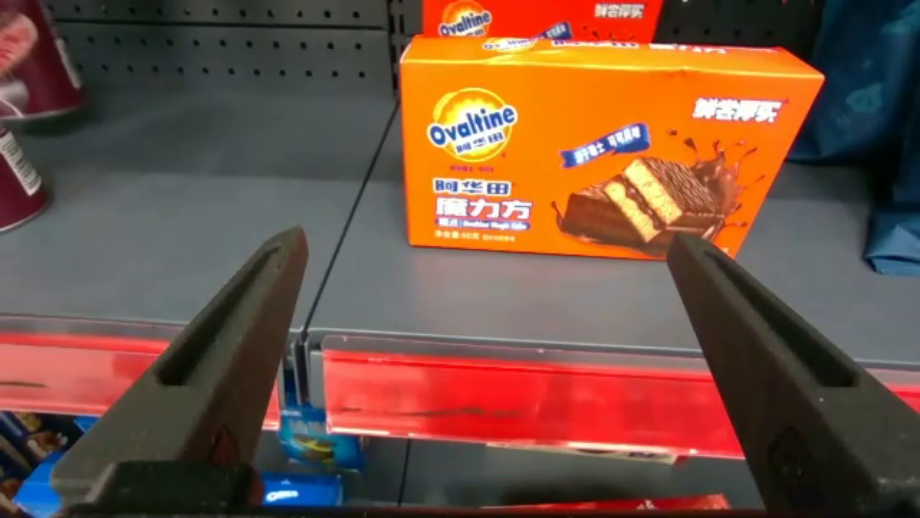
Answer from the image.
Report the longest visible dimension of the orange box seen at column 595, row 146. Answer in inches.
7
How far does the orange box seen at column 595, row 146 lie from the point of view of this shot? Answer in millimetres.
237
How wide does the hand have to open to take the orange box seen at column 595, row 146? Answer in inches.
4
